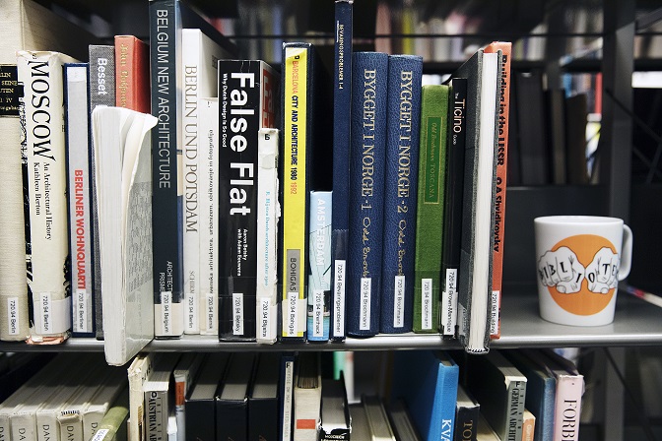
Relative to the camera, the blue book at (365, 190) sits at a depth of 24.5 inches.
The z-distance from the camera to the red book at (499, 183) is 24.2 inches.
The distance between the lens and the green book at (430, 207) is 24.8 inches.
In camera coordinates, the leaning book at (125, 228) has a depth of 22.2 inches.
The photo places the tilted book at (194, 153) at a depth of 24.4 inches.
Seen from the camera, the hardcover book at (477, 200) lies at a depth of 23.4 inches.
